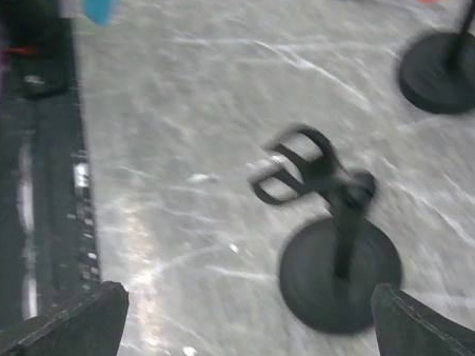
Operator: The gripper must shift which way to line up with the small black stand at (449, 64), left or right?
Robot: right
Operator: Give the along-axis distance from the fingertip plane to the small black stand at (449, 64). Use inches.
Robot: 14.7
